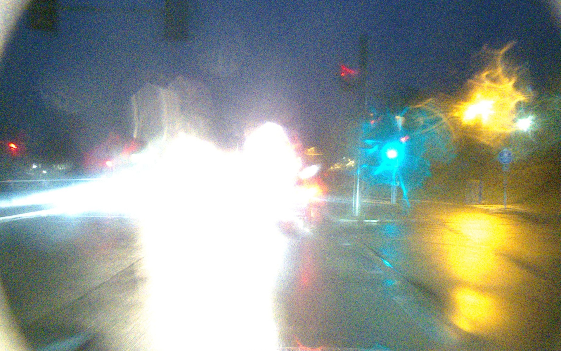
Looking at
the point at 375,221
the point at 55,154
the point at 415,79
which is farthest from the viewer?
the point at 55,154

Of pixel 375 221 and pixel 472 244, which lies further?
pixel 375 221

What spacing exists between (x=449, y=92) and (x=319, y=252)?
3520cm

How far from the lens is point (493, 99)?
2092cm

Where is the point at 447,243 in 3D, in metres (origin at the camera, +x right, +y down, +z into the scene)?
(3.64, 1.51, 10.60)

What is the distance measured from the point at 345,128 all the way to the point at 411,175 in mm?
24397

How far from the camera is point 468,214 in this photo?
18582 millimetres

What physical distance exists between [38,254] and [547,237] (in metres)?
11.7

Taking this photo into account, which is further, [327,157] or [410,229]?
[327,157]

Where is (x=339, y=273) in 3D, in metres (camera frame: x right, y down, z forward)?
(0.84, 1.47, 7.22)

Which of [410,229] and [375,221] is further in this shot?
[375,221]

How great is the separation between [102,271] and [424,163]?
36.8 meters

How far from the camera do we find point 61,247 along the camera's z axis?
9385mm

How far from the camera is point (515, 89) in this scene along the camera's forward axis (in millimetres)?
20894

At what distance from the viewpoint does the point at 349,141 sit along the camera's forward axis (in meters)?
16.9

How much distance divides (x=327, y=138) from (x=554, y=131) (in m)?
37.0

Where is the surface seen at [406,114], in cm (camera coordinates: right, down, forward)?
(639, -289, 2479)

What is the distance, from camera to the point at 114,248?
929cm

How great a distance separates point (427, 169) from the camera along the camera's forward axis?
37742 millimetres

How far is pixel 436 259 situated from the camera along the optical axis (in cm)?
854

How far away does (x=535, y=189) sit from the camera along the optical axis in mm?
25408

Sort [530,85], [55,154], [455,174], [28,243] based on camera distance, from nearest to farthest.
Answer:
[28,243] → [530,85] → [455,174] → [55,154]

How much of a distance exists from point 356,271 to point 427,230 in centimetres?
642
